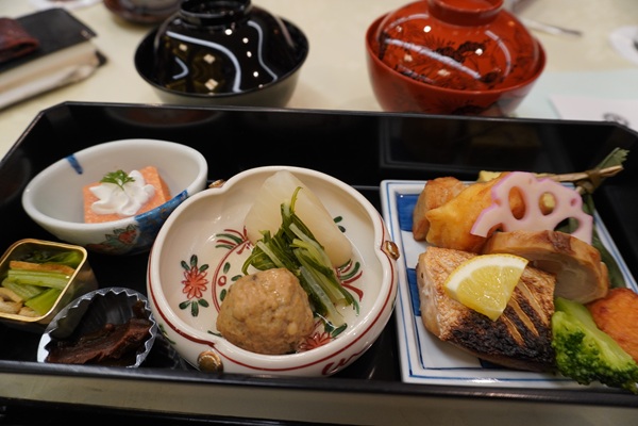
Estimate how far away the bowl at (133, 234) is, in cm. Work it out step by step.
Edges: (24, 189), (203, 189)
Actual size ≈ 10.7 cm
Size in pixels = 203 - 24 = 179 px
Focal length ≈ 430 px
Depth = focal length × actual size / size in pixels = 430 × 10.7 / 179 = 25.7 cm
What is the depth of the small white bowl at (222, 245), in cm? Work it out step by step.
Edges: (146, 272), (396, 270)
Actual size ≈ 12.8 cm
Size in pixels = √((396 - 146)² + (272 - 270)²) = 250 px
Depth = focal length × actual size / size in pixels = 430 × 12.8 / 250 = 22.0 cm
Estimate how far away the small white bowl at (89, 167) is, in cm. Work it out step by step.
Edges: (25, 189), (204, 189)
Actual size ≈ 10.6 cm
Size in pixels = 204 - 25 = 179 px
Depth = focal length × actual size / size in pixels = 430 × 10.6 / 179 = 25.5 cm
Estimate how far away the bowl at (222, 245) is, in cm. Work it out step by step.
Edges: (146, 272), (396, 270)
Actual size ≈ 12.8 cm
Size in pixels = √((396 - 146)² + (272 - 270)²) = 250 px
Depth = focal length × actual size / size in pixels = 430 × 12.8 / 250 = 22.0 cm
